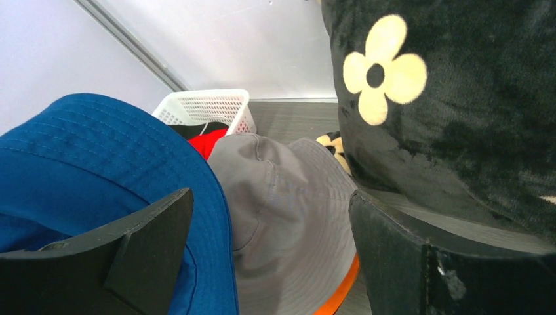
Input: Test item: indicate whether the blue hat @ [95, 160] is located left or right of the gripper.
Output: Left.
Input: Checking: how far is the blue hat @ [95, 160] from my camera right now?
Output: 163 millimetres.
